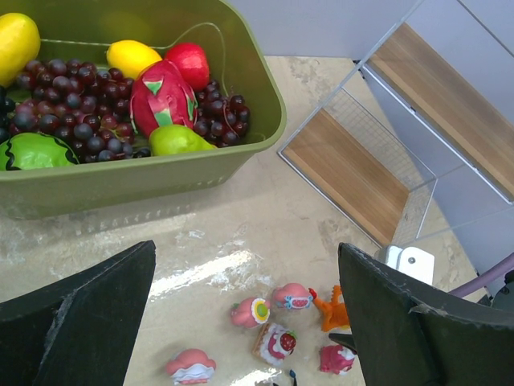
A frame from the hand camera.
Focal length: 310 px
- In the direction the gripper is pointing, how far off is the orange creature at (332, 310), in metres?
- 0.116 metres
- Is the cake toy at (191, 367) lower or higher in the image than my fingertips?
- Lower
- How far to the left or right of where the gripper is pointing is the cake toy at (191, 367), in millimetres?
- 72 millimetres left
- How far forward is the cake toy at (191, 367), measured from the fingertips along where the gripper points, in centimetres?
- 0.9 centimetres
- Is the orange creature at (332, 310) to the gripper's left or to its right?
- Right
